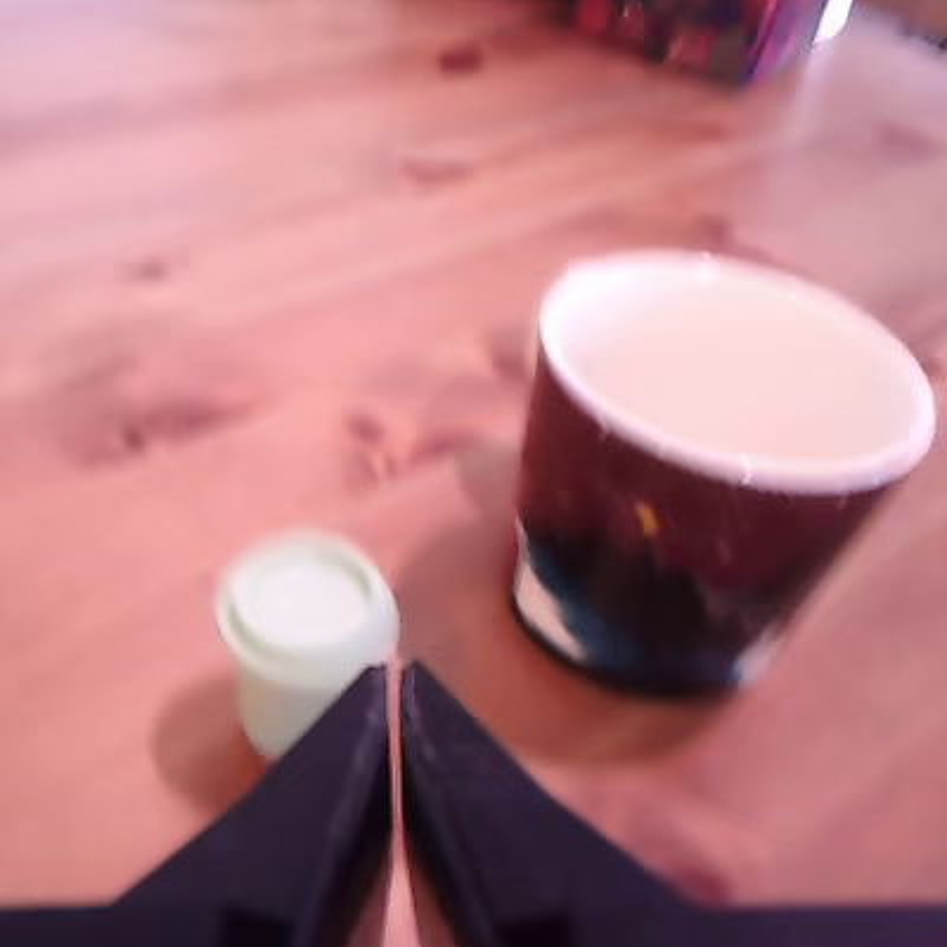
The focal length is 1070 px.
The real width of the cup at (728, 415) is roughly 7 cm.
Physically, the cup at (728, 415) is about 10 cm in length.
